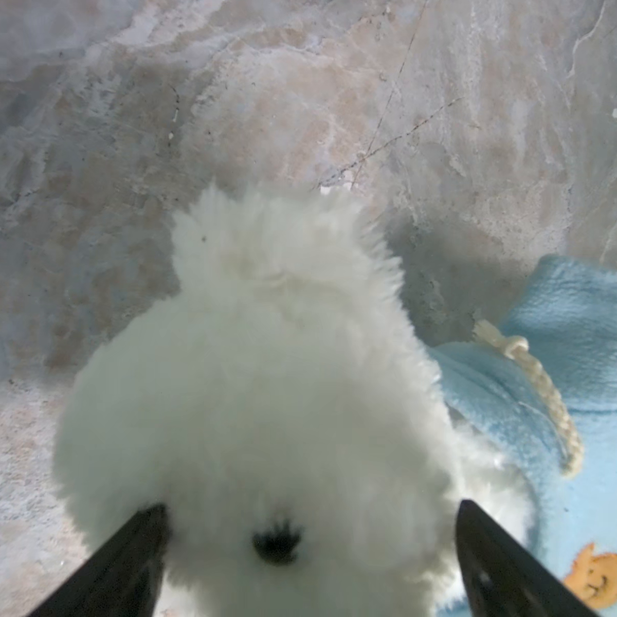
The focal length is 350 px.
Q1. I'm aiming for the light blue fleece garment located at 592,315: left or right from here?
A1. right

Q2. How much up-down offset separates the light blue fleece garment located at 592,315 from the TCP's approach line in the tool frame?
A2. 28 millimeters up

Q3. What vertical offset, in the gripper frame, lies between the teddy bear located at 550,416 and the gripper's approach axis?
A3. 4 millimeters up

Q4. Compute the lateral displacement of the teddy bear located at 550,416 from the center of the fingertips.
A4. 85 millimeters right

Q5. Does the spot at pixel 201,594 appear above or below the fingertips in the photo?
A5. below

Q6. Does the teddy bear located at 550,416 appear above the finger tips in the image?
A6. yes

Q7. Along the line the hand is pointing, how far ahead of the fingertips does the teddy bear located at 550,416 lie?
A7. 31 millimeters

